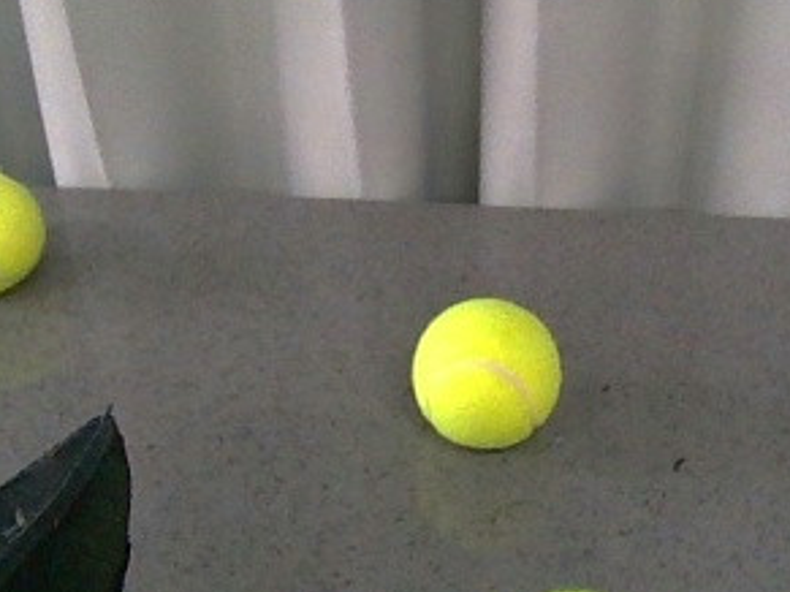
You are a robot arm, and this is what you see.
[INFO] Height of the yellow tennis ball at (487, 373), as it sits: 6.1cm
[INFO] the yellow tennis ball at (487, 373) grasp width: 6.5cm
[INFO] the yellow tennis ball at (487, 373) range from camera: 46.6cm
